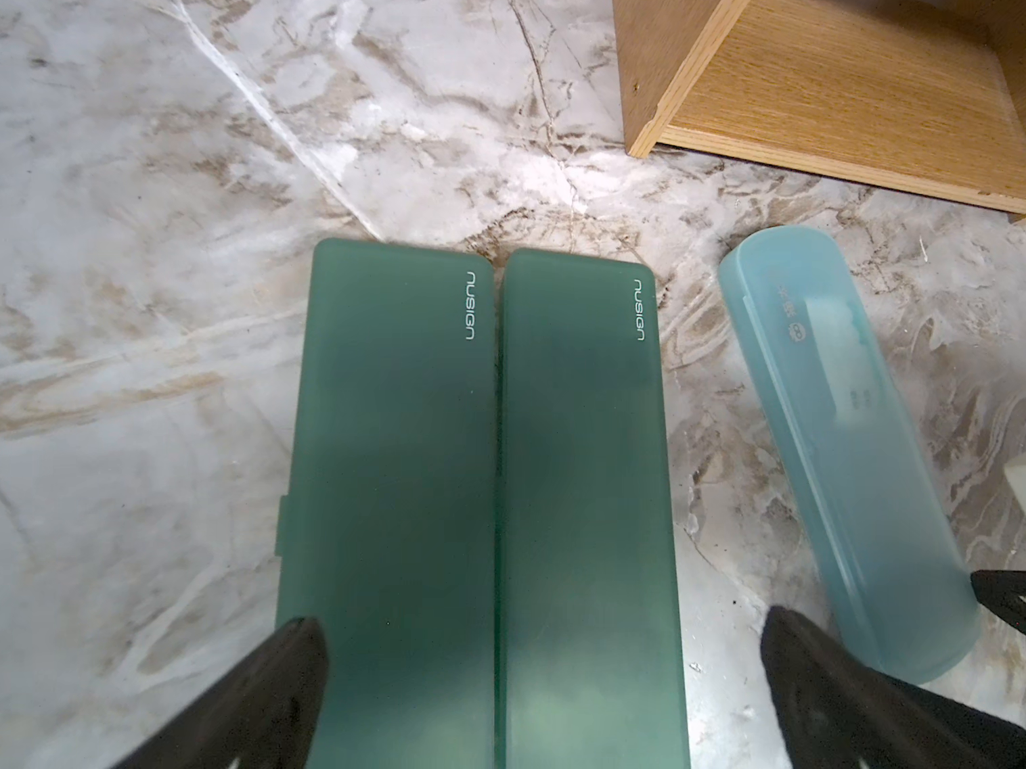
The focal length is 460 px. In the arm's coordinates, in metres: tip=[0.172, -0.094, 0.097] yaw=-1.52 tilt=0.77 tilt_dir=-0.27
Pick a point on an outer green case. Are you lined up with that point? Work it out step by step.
Outer green case: at (387, 508)
Going straight down, the gripper lands at: (489, 586)
Gap right in the picture ≈ -0.035 m
Gap up in the picture ≈ 0.024 m
Picture right, in the arm's axes = (cos(yaw), sin(yaw)) = (cos(-1.52), sin(-1.52)) = (0.051, -0.999)
Picture up, in the arm's axes = (-sin(yaw), cos(yaw)) = (0.999, 0.051)
Move = gap right · picture right + gap up · picture up = -0.035 · (0.051, -0.999) + 0.024 · (0.999, 0.051) = (0.022, 0.036) m
Target = tip + move = (0.172, -0.094) + (0.022, 0.036) = (0.194, -0.058) m
Length of the move = √(0.022² + 0.036²) = 0.042 m
Lined up (within 0.02 m)? 0.042 ≥ 0.02, so no
